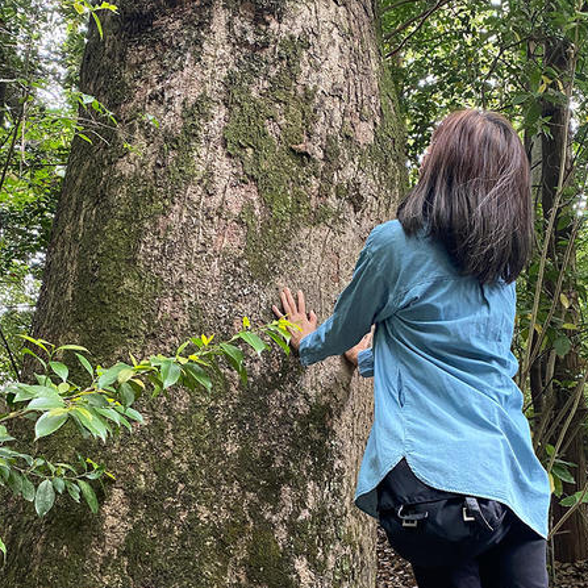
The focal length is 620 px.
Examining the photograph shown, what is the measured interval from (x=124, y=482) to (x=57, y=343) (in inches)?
20.3

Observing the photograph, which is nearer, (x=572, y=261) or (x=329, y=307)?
(x=329, y=307)

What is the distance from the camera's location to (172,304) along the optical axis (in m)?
1.81

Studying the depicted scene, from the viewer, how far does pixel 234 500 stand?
1.68m

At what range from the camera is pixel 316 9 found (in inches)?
89.5

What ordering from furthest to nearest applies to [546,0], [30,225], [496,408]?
[30,225], [546,0], [496,408]

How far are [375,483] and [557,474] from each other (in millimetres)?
1952

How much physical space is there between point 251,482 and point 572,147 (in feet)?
9.69

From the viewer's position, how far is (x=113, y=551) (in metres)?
1.56

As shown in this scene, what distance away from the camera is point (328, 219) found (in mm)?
2082

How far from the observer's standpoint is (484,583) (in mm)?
1574

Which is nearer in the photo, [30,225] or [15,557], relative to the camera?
[15,557]

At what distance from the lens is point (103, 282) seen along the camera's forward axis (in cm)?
187

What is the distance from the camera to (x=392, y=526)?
1438mm

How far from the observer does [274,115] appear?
6.81 feet

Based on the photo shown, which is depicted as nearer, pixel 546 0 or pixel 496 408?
pixel 496 408

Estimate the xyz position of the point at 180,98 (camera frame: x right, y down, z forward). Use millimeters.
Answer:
(-366, -633, 2039)

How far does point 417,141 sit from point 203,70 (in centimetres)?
383

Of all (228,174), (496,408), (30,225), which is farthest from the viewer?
(30,225)

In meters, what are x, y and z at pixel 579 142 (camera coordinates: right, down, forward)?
(1.51, -0.80, 3.35)

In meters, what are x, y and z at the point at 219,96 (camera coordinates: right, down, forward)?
(-0.24, -0.64, 2.04)

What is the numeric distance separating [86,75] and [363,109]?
3.54ft

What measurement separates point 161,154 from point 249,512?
1.12 metres
